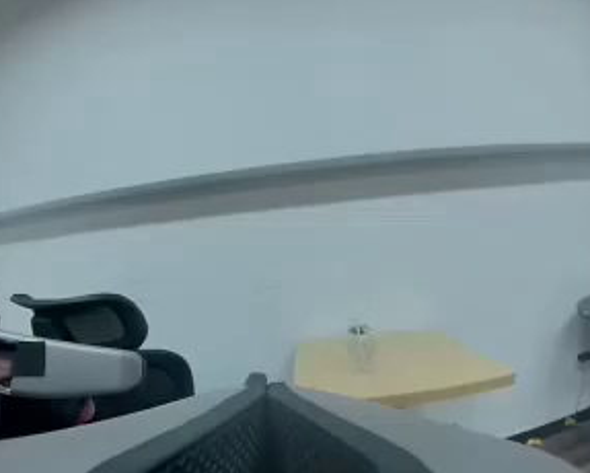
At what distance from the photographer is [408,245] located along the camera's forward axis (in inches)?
52.37

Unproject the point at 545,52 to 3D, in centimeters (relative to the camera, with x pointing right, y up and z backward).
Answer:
(129.6, 92.9, -120.6)

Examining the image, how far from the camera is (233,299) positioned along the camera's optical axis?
4.432ft

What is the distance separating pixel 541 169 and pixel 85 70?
2384mm

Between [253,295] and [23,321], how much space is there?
4.546 ft

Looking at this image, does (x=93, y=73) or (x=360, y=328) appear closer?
(x=360, y=328)

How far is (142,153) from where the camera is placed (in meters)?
1.244

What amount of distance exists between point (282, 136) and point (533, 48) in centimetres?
137.6

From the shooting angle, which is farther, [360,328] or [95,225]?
[95,225]

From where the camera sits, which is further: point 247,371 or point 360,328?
point 247,371

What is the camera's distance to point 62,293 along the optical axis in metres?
1.393

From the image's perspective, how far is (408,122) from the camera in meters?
1.208

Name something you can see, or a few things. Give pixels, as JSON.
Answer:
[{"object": "cup", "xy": [358, 344]}]

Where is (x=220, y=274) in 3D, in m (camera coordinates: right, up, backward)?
(-0.331, -0.172, -1.361)

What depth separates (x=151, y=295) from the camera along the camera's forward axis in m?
1.370

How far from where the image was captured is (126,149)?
49.21 inches

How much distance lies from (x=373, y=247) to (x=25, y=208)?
5.705 ft

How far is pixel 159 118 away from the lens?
1252mm
